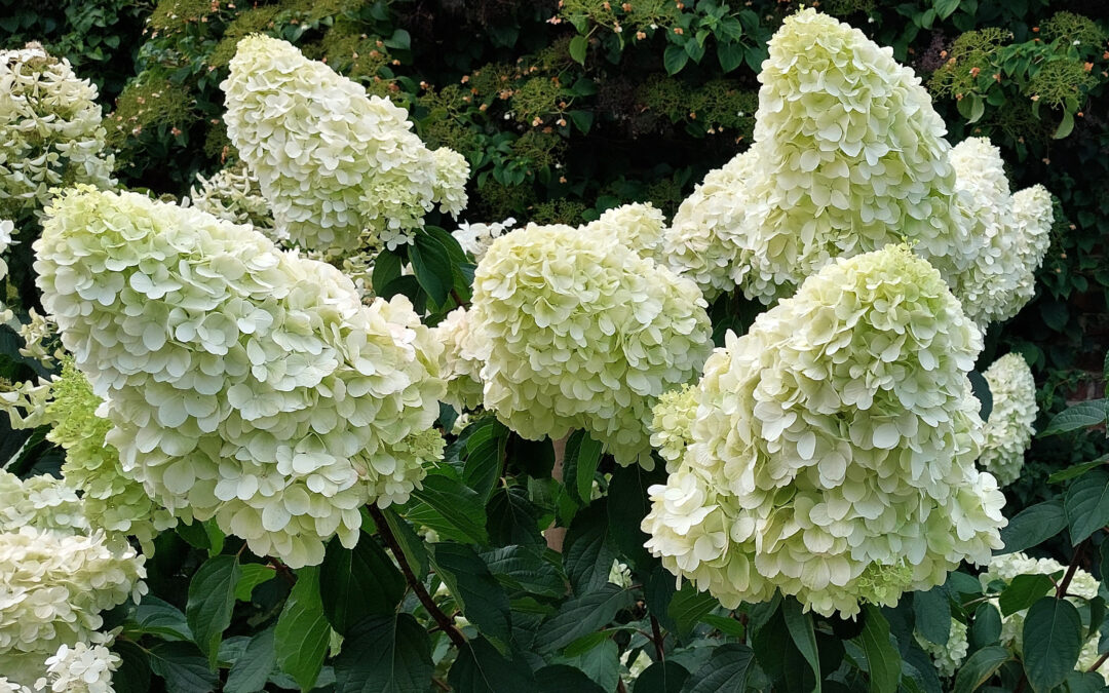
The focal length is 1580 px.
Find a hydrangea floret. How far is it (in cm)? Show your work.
Location: (240, 372)
Edge pixels: (44, 225), (407, 495)
Span in pixels = sqrt((407 - 44)**2 + (495 - 225)**2) = 452 px
True span ~ 22.0 cm
Distance from the camera = focal length * true span / span in pixels = 1580 * 22.0 / 452 = 76.9 cm
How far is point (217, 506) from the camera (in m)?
0.784
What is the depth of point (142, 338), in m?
0.746
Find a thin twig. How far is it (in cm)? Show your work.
Location: (414, 581)
Edge pixels: (368, 506), (459, 647)
Span in pixels = sqrt((459 - 368)**2 + (647 - 506)**2) = 168 px
True span ~ 9.4 cm
Distance from the camera = focal length * true span / span in pixels = 1580 * 9.4 / 168 = 88.4 cm
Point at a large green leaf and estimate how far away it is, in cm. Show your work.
Location: (303, 631)
Edge pixels: (301, 689), (306, 568)
Span in pixels = sqrt((306 - 301)**2 + (689 - 568)**2) = 121 px
True span ~ 6.8 cm
Distance from the camera = focal length * true span / span in pixels = 1580 * 6.8 / 121 = 88.8 cm
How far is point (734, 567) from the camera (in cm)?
78.6
